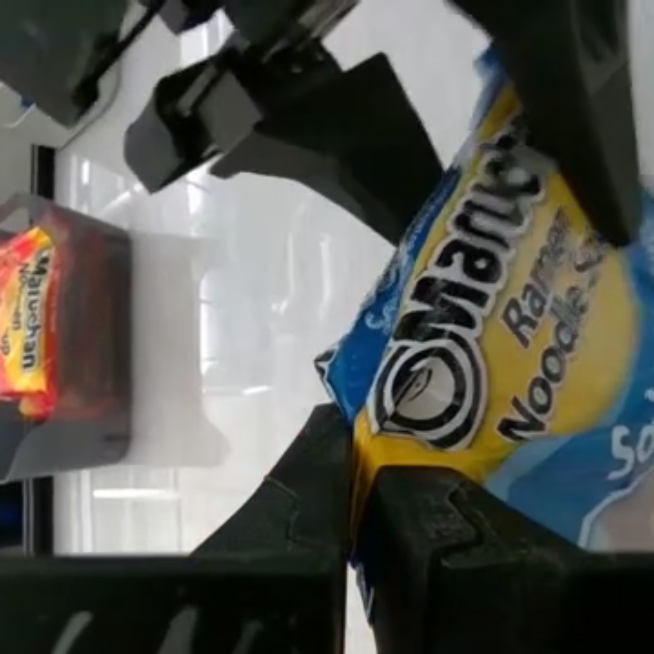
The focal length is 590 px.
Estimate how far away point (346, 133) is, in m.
0.153
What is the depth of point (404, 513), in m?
0.068
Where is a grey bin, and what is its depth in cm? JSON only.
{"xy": [29, 453], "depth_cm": 36.0}
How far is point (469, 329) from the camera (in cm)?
9.4
